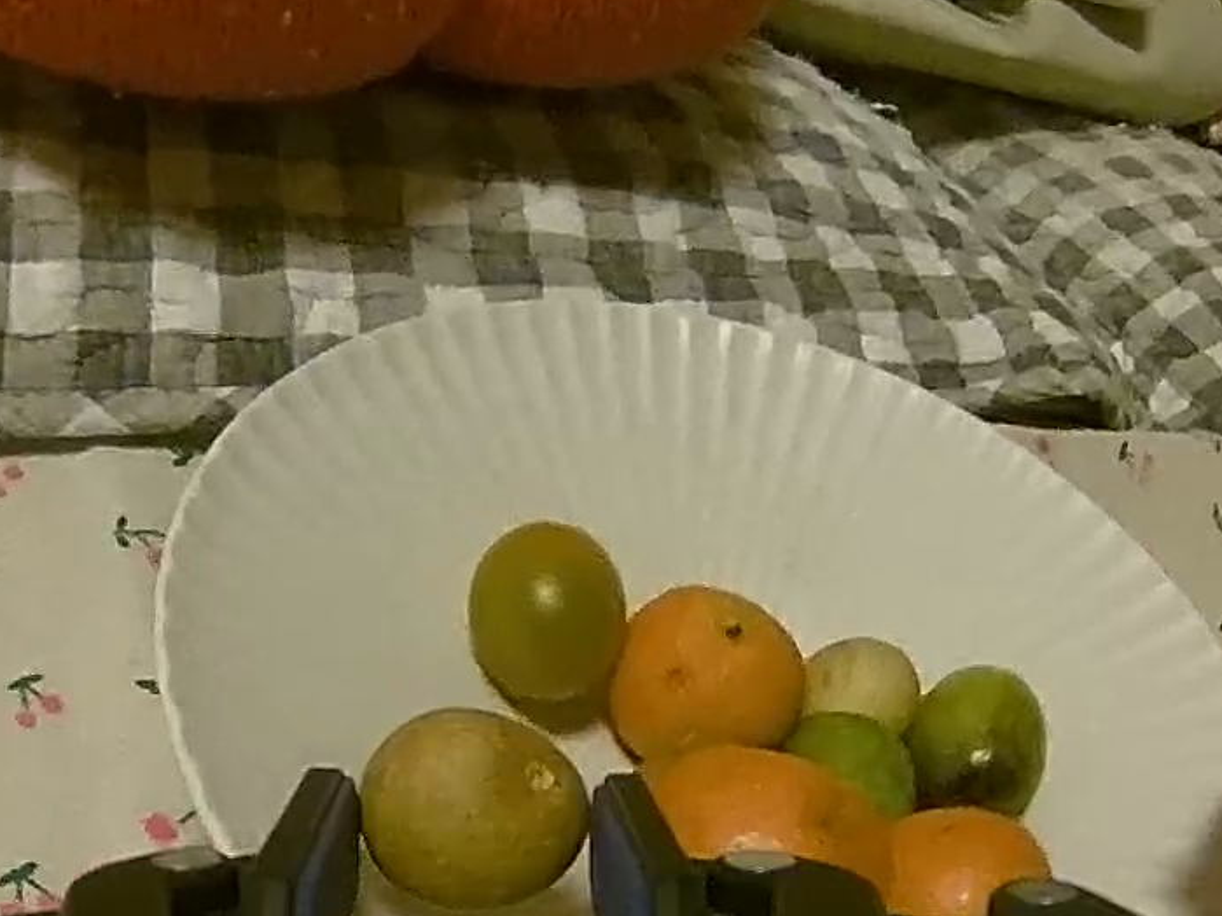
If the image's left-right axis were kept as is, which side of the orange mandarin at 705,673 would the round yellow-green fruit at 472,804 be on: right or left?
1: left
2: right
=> 1: left
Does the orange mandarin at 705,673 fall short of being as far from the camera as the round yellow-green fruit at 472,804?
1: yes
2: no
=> 2: no
